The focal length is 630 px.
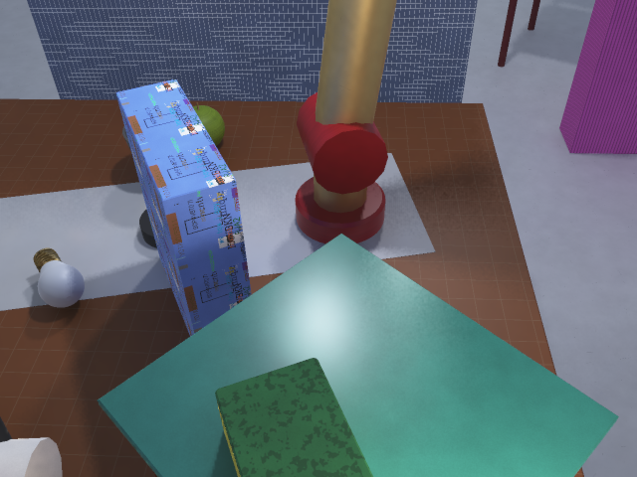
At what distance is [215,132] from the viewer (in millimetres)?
860

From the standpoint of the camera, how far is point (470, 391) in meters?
0.377

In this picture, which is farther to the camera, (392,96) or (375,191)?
(392,96)

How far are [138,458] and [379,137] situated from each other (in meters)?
0.386

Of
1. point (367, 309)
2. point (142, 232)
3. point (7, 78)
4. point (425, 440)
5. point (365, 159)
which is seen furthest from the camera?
point (7, 78)

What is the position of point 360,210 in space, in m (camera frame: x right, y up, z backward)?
(0.049, 0.033, -0.734)

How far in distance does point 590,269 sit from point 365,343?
1440 mm

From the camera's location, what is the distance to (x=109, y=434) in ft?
1.856

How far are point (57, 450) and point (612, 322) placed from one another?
142.9cm

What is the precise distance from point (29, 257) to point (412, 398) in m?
0.541

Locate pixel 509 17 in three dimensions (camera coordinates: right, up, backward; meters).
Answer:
(0.715, 0.831, -2.360)

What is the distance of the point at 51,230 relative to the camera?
0.772 meters

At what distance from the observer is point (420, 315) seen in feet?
1.379

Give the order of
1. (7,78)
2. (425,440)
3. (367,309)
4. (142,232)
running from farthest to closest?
(7,78) > (142,232) > (367,309) > (425,440)

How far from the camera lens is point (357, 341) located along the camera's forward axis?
40.5 centimetres

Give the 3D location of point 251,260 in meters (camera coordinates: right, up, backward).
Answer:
(-0.078, -0.026, -0.726)

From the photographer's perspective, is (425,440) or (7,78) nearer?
(425,440)

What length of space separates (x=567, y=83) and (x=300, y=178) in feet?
6.222

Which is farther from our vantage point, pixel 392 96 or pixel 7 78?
pixel 7 78

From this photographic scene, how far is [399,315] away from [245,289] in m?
0.187

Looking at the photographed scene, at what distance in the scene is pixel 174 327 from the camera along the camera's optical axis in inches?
25.81

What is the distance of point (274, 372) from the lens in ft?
1.127

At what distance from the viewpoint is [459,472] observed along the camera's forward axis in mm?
339
